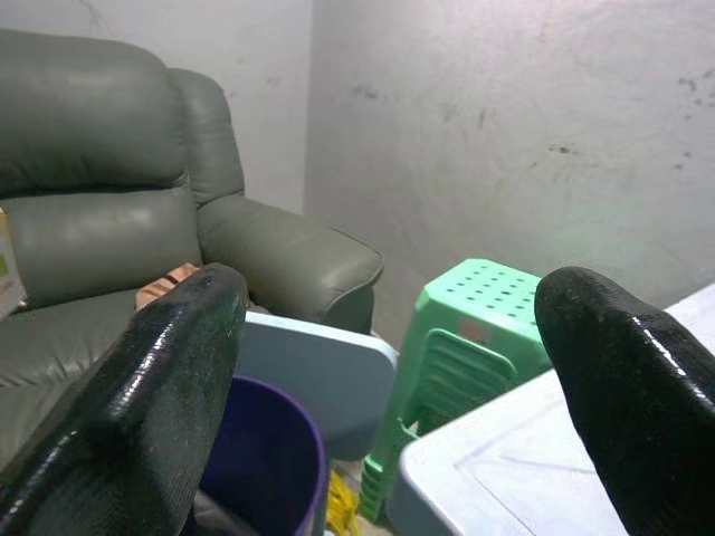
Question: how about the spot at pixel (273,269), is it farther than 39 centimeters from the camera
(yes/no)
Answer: Yes.

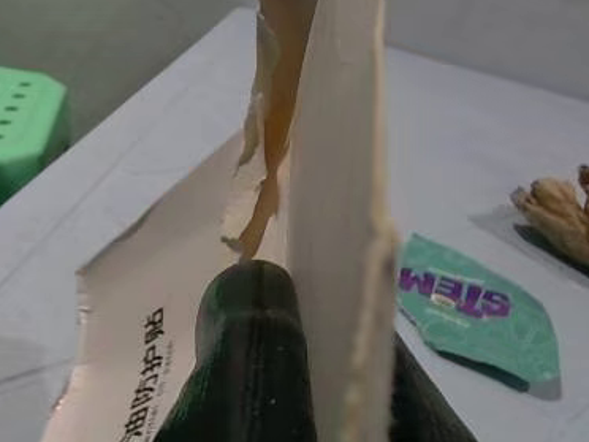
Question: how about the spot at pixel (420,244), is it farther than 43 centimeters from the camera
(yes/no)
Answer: No.

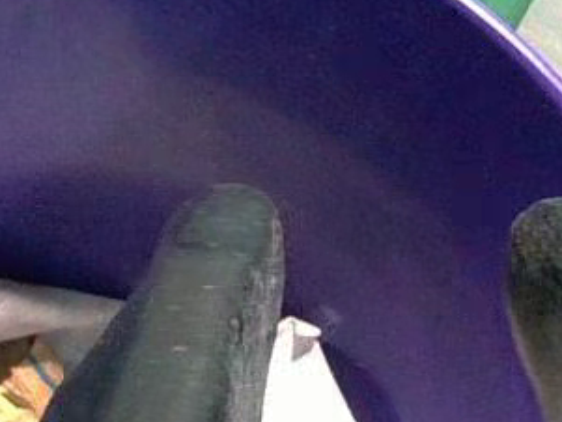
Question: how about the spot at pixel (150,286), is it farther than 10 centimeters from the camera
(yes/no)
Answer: No.

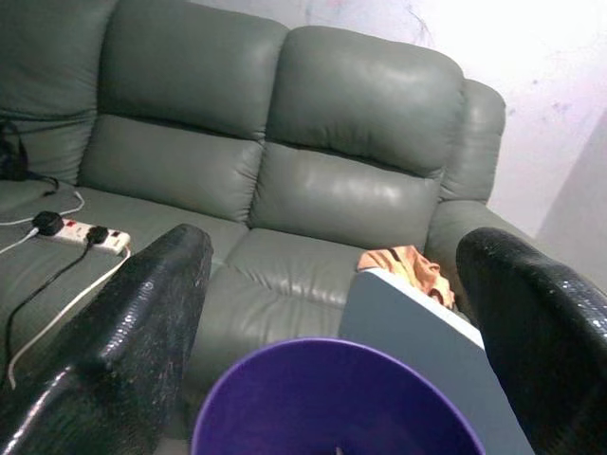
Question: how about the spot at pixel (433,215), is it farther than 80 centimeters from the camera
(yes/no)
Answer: Yes.

